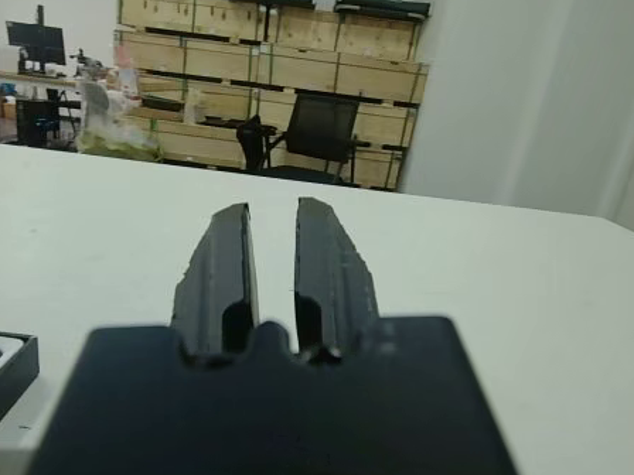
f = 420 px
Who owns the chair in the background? I can't tell from the photo who owns the chair.
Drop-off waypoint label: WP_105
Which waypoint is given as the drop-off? The drop-off waypoint is WP_105.
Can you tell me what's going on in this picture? A dark two-fingered gripper points out over a large white surface, with an office chair, stacked wooden crates and a desk with a monitor in the background.
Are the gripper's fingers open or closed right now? Slightly open
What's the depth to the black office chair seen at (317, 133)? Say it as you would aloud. Two hundred forty-four centimetres
